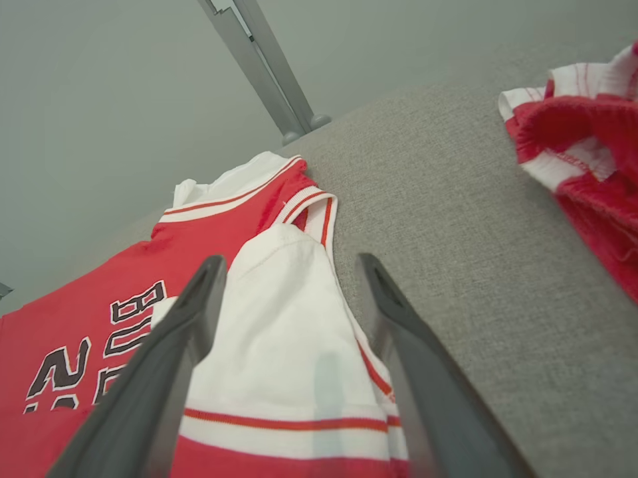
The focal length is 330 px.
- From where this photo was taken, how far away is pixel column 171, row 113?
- about 47.7 centimetres
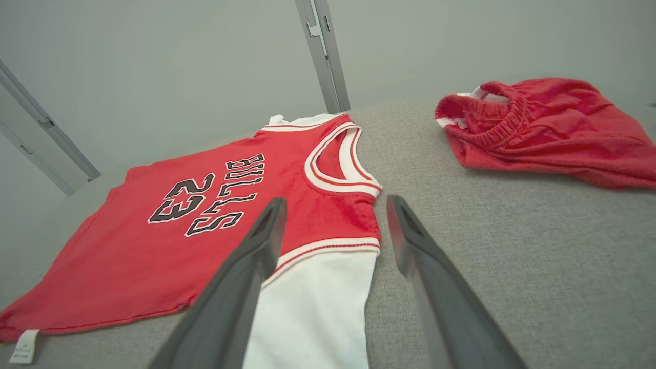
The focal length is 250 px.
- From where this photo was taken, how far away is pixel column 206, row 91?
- about 64.8 centimetres
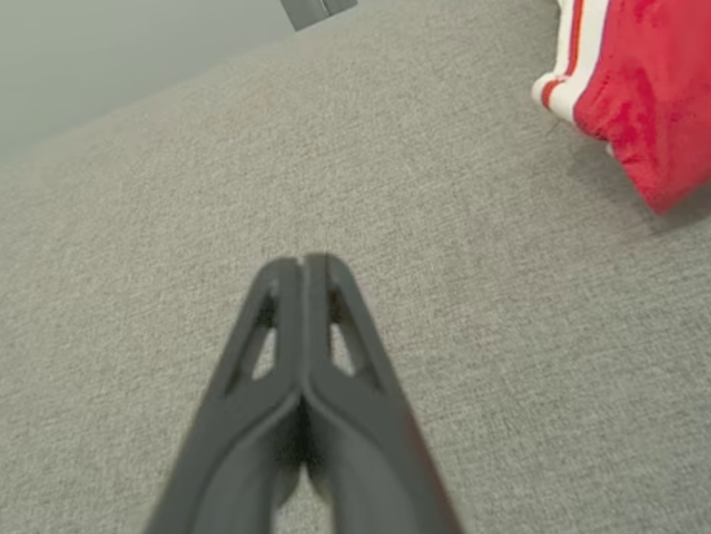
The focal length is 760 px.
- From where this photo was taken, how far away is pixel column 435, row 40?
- about 34.5 centimetres
